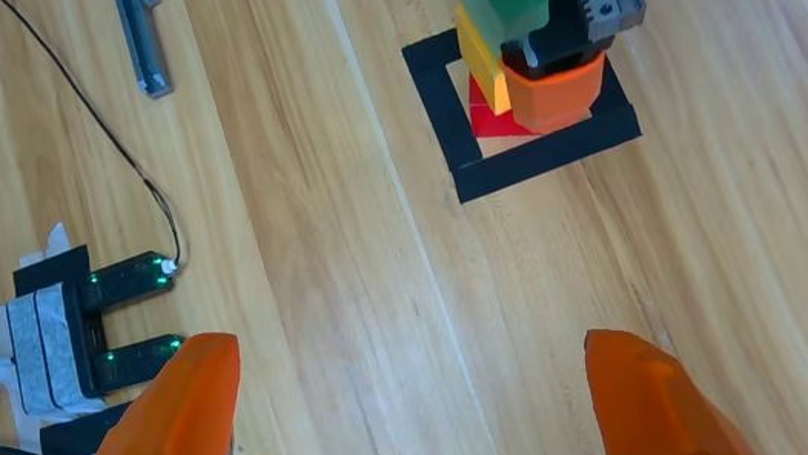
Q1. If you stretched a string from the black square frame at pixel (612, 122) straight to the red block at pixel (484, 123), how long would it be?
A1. 0.069 m

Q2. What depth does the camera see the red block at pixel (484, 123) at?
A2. 0.326 m

